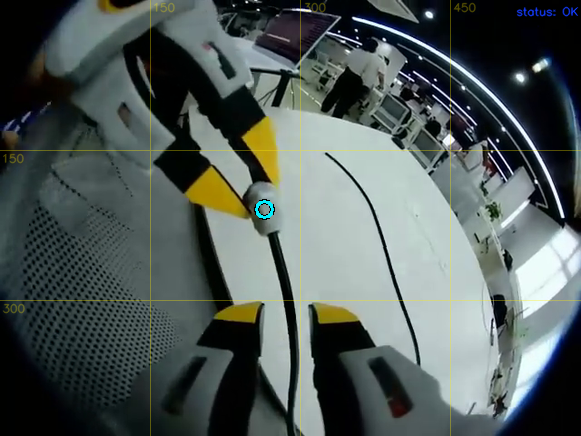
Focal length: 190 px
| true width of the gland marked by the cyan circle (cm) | 2 |
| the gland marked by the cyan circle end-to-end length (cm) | 3 |
